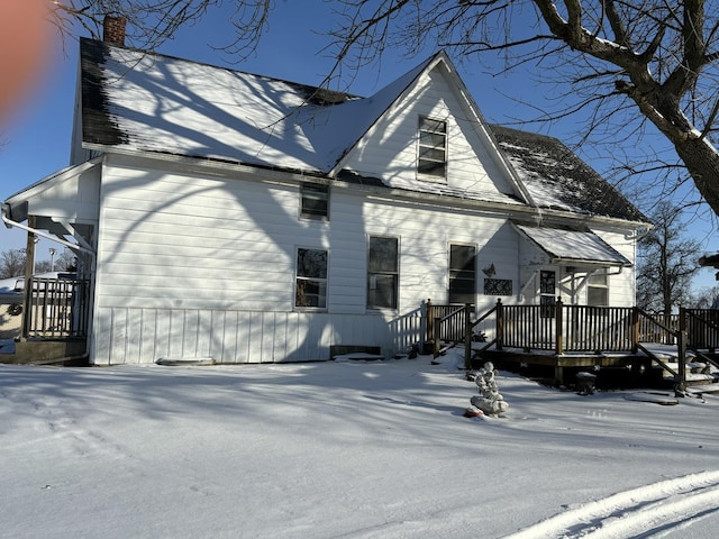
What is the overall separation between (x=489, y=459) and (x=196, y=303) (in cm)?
849

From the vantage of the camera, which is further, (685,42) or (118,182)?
(118,182)

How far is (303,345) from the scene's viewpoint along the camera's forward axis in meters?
13.6

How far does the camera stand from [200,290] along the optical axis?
41.0 feet

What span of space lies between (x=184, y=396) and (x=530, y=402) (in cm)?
528

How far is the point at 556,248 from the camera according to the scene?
15.2m

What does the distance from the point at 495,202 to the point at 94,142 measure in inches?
372

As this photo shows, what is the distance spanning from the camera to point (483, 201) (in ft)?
50.4

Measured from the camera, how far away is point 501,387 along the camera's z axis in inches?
416

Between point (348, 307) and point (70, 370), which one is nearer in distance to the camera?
point (70, 370)

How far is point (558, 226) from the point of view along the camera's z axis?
16891 millimetres

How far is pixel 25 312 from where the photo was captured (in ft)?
37.9

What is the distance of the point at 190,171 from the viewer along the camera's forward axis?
41.2 ft

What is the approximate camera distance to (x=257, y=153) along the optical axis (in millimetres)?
13602

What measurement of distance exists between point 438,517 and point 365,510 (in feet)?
1.51

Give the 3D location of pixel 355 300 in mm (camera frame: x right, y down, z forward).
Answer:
(-92, 725, 14211)

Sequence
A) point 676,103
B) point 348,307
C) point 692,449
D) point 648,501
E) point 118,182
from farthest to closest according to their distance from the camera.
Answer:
1. point 348,307
2. point 118,182
3. point 676,103
4. point 692,449
5. point 648,501

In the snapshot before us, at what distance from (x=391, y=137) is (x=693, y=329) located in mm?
8201

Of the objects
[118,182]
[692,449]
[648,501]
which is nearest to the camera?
[648,501]

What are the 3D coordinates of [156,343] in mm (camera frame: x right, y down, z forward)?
(-4047, 1469, 12086)

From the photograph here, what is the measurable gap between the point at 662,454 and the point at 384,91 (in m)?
12.7

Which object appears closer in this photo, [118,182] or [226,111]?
[118,182]

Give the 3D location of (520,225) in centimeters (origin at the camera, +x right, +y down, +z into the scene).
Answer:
(428, -118, 1609)
